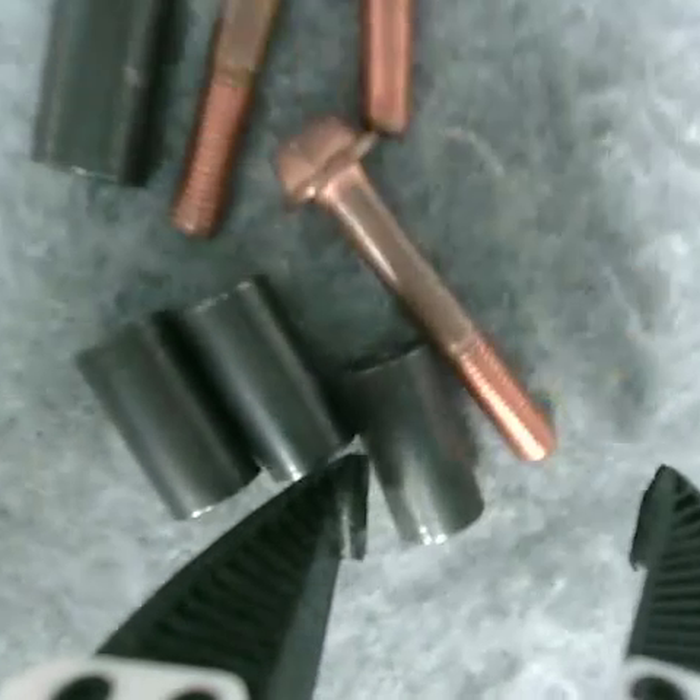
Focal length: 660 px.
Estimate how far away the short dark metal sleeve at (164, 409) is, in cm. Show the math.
True span ≈ 3.3 cm
Edge pixels: (117, 334), (221, 500)
Apparent span = √((221 − 117)² + (500 − 334)²) = 196 px
Distance from the camera = focal length × true span / apparent span = 660 × 3.3 / 196 = 11.1 cm
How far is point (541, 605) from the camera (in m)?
0.14
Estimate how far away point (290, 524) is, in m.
0.10
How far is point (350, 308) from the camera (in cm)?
12.3
